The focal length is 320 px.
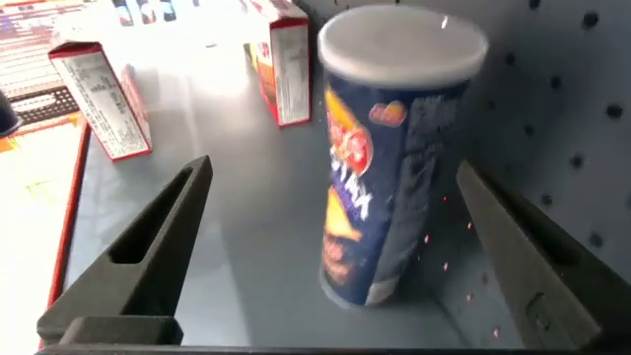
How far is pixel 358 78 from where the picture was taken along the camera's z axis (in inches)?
5.16

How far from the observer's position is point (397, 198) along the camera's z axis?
16.7 centimetres

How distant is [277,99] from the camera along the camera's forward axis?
0.396 metres

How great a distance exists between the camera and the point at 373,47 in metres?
0.136

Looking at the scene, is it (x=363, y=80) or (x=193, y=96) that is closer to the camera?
(x=363, y=80)

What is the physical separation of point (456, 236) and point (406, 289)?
0.239 feet

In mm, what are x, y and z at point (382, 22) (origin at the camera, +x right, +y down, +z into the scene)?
(32, -73, 152)

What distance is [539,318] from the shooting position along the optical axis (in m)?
0.077

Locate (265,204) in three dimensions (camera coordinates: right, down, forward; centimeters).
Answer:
(-5.1, 3.0, 33.8)

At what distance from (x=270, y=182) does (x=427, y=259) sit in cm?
18.0

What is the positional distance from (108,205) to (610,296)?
1.265 feet

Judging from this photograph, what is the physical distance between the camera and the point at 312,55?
372mm

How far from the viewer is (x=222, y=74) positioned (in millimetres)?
523

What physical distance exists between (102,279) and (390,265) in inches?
7.08

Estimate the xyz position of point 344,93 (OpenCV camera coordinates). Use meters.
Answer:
(0.013, -0.037, 0.142)

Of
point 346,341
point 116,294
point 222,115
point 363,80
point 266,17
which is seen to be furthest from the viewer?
point 222,115

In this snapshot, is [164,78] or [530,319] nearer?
[530,319]

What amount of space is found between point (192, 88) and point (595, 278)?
51.8 centimetres

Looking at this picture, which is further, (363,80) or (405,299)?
(405,299)

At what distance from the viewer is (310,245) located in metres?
0.305

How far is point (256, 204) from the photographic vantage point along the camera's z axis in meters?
0.338

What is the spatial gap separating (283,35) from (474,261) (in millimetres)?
278

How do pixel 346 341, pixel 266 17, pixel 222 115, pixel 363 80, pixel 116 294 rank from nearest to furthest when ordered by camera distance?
pixel 116 294 → pixel 363 80 → pixel 346 341 → pixel 266 17 → pixel 222 115
